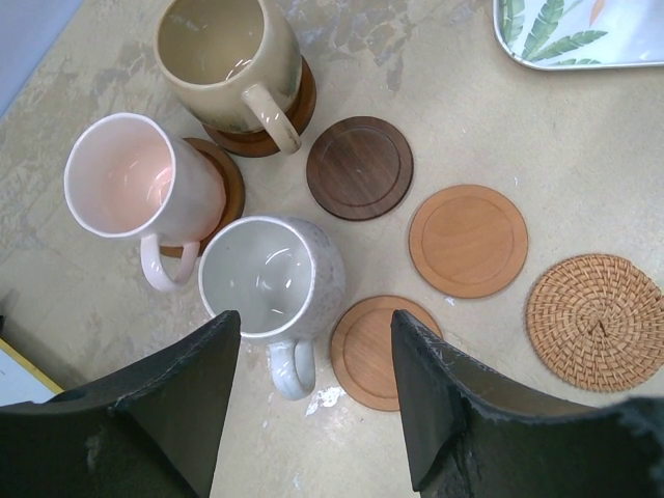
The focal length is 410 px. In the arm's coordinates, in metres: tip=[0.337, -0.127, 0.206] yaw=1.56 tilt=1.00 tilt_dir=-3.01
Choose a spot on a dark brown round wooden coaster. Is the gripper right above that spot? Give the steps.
Dark brown round wooden coaster: pixel (360, 160)
Spot straight below the gripper: (375, 317)
Error right in the picture ≈ -0.009 m
Error up in the picture ≈ 0.130 m
Picture right, in the arm's axes = (cos(yaw), sin(yaw)) = (cos(1.56), sin(1.56)) = (0.011, 1.000)
Picture up, in the arm's axes = (-sin(yaw), cos(yaw)) = (-1.000, 0.011)
Move = error right · picture right + error up · picture up = -0.009 · (0.011, 1.000) + 0.130 · (-1.000, 0.011) = (-0.130, -0.008) m
New position = tip + move = (0.337, -0.127) + (-0.130, -0.008) = (0.207, -0.135) m
Distance to move = √((-0.130)² + (-0.008)²) = 0.130 m
Lined up (within 0.02 m)? 0.130 ≥ 0.02, so no
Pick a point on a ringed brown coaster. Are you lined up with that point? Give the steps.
Ringed brown coaster: pixel (596, 308)
Spot straight below the gripper: (375, 317)
Error right in the picture ≈ 0.163 m
Error up in the picture ≈ 0.006 m
Picture right, in the arm's axes = (cos(yaw), sin(yaw)) = (cos(1.56), sin(1.56)) = (0.011, 1.000)
Picture up, in the arm's axes = (-sin(yaw), cos(yaw)) = (-1.000, 0.011)
Move = error right · picture right + error up · picture up = 0.163 · (0.011, 1.000) + 0.006 · (-1.000, 0.011) = (-0.004, 0.163) m
New position = tip + move = (0.337, -0.127) + (-0.004, 0.163) = (0.333, 0.036) m
Distance to move = √((-0.004)² + 0.163²) = 0.163 m
Lined up (within 0.02 m)? 0.163 ≥ 0.02, so no
